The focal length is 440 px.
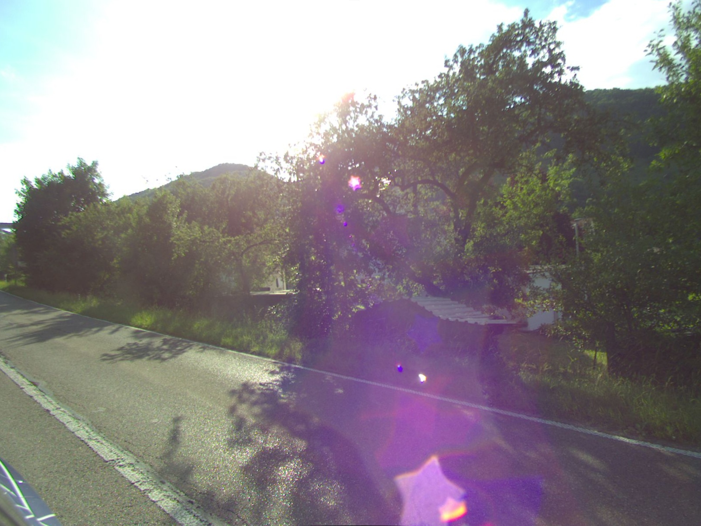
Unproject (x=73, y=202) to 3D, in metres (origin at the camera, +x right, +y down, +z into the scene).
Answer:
(-18.85, -3.99, 30.15)

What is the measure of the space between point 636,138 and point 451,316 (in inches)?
178

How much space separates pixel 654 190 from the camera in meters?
6.57

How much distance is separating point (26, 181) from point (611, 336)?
111 ft

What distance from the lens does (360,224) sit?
8830 mm

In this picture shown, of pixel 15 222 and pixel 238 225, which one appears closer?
pixel 238 225

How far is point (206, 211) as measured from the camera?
76.6 ft

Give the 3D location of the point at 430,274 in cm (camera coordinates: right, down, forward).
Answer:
(189, 26, 1027)

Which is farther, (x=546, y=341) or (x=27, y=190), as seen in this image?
(x=27, y=190)

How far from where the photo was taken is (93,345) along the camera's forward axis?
856 centimetres

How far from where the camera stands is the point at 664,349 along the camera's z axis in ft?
21.3

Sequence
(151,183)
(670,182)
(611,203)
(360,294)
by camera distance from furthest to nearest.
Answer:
(151,183) → (360,294) → (611,203) → (670,182)

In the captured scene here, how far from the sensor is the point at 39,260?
94.0 ft

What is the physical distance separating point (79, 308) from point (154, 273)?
2.71 meters

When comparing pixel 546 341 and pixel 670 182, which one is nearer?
pixel 670 182

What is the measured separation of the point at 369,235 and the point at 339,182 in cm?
120

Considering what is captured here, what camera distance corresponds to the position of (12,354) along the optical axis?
7836 mm

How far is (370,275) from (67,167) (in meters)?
30.1

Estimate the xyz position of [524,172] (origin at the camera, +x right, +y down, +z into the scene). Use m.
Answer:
(4.82, -2.42, 11.97)

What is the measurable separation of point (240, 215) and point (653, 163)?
2045 cm

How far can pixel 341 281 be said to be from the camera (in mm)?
9726

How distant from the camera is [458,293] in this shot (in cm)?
1031

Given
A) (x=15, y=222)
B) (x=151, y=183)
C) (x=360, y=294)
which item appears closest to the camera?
(x=360, y=294)
